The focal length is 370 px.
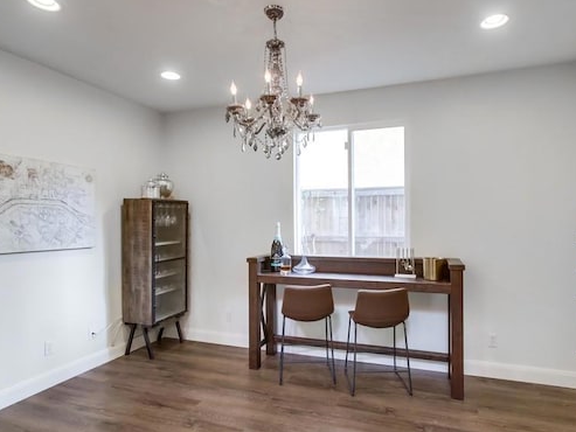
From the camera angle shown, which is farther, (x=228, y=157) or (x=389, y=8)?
(x=228, y=157)

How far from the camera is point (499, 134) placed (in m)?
3.31

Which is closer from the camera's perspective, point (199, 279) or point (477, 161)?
point (477, 161)

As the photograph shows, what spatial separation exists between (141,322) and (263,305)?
4.09 feet

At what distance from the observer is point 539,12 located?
234 centimetres

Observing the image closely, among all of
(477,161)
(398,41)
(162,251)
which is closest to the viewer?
(398,41)

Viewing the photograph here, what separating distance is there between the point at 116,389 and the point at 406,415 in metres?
2.35

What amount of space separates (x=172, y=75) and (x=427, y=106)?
235 cm

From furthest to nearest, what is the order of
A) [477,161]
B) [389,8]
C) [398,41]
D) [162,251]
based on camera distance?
[162,251] > [477,161] > [398,41] > [389,8]

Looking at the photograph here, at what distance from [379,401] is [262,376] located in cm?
107

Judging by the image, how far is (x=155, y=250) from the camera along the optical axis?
3914 millimetres

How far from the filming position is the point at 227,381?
3.27 meters

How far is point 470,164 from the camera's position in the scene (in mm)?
3392

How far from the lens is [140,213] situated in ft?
12.6

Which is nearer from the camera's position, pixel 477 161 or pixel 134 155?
pixel 477 161

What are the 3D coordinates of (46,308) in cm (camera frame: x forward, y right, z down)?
(318, -205, 79)

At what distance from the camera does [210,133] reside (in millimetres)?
4352

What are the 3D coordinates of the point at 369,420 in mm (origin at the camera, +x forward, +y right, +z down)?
(2588, 578, 1446)

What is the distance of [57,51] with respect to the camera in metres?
2.93

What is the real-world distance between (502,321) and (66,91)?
4.41 m

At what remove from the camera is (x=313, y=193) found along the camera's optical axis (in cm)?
401

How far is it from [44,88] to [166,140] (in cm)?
149

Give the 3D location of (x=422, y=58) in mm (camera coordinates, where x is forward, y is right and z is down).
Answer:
(3033, 1083, -1262)
